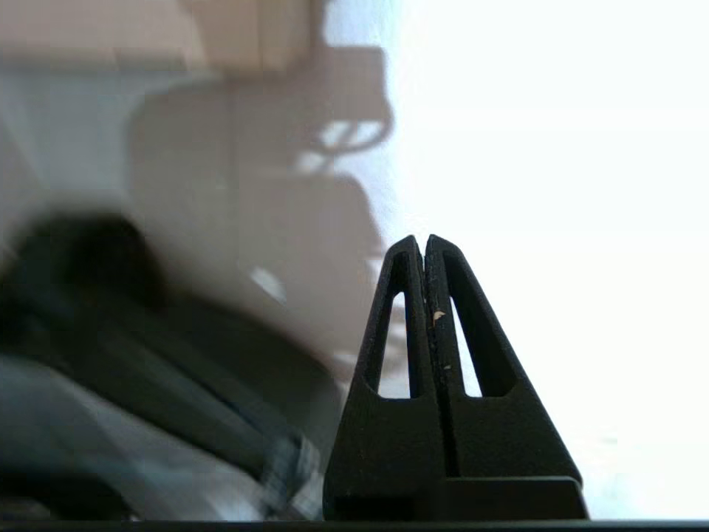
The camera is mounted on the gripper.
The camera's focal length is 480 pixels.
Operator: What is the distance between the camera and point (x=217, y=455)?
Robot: I'd estimate 32.3 centimetres.
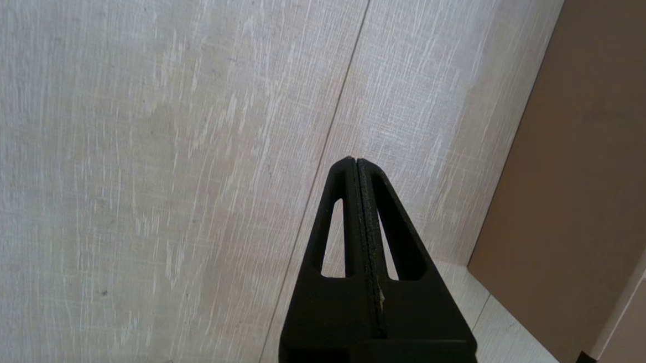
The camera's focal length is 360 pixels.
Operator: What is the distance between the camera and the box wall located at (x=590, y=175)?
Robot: I'd estimate 21.9 centimetres.
